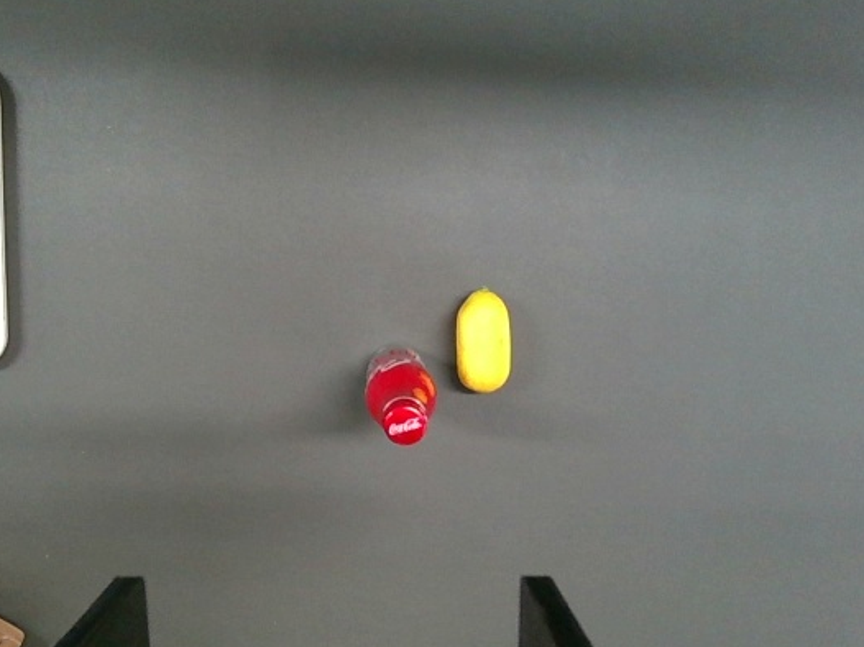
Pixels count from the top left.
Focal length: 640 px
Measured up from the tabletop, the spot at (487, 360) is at 4.7 centimetres.
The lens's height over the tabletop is 56.8 centimetres.
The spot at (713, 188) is 0.0 centimetres above the tabletop.
